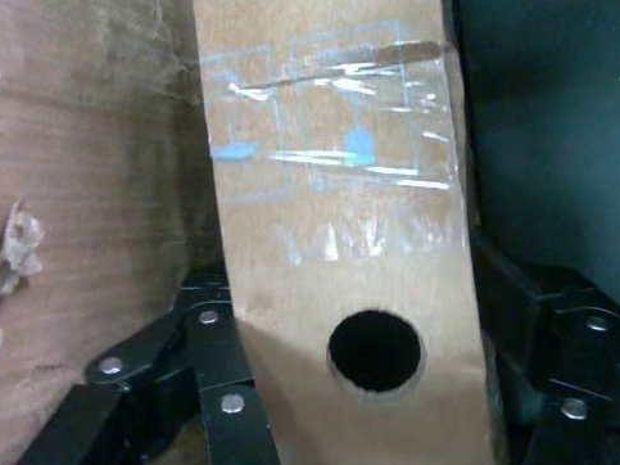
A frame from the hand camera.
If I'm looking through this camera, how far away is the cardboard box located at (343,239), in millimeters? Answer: Estimated at 124 mm.
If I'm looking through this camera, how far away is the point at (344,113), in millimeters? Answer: Estimated at 123 mm.
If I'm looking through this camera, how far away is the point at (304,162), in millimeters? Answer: Estimated at 125 mm.
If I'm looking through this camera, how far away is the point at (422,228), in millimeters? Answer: Estimated at 121 mm.
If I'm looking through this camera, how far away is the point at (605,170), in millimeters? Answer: Estimated at 216 mm.
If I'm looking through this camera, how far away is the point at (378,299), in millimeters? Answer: Estimated at 123 mm.
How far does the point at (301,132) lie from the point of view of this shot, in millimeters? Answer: The camera is 125 mm from the point at (301,132).
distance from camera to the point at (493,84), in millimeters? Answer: That's 229 mm.
